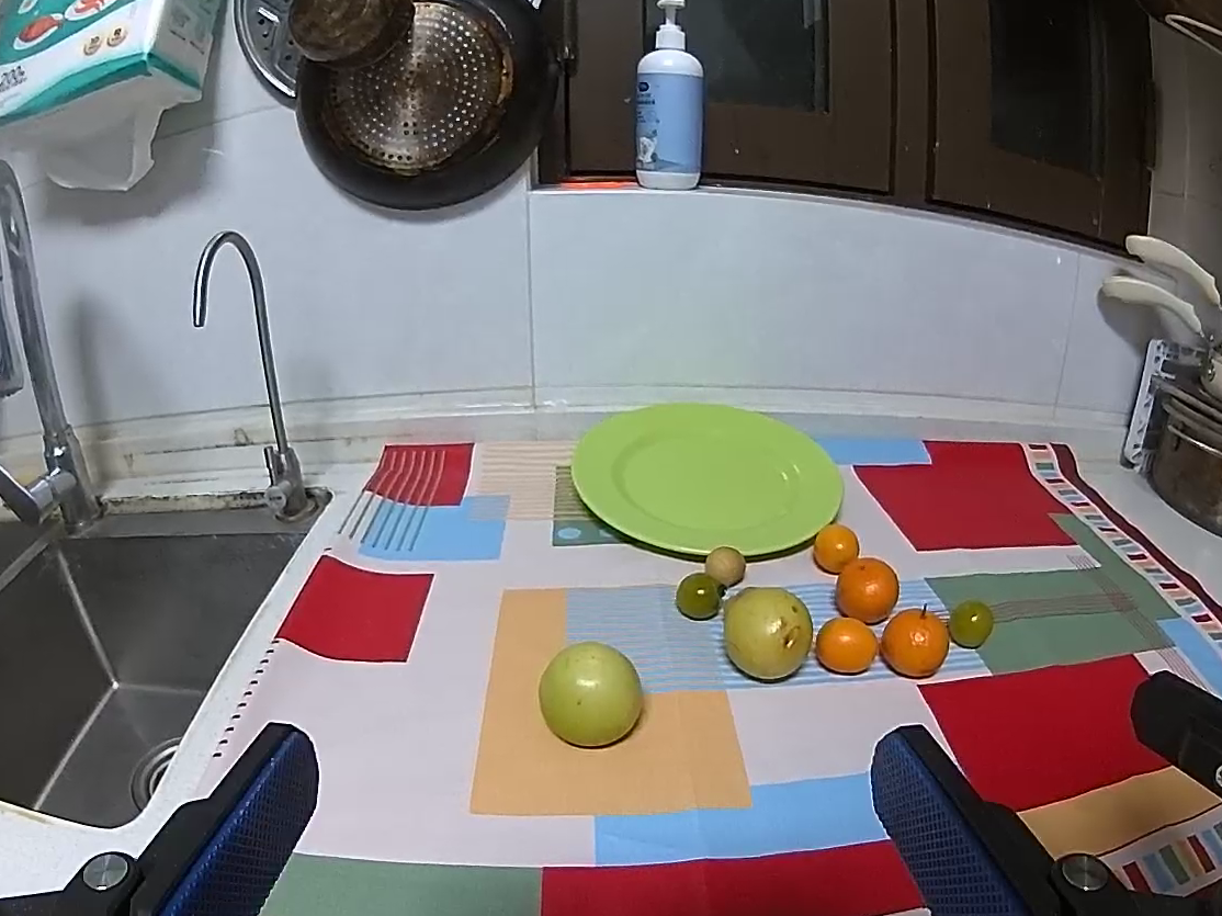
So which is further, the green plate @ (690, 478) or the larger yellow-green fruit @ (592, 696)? The green plate is the farther one.
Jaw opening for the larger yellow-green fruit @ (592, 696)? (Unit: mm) It measures about 49 millimetres.
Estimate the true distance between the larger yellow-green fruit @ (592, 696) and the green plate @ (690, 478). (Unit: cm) 29.4 centimetres
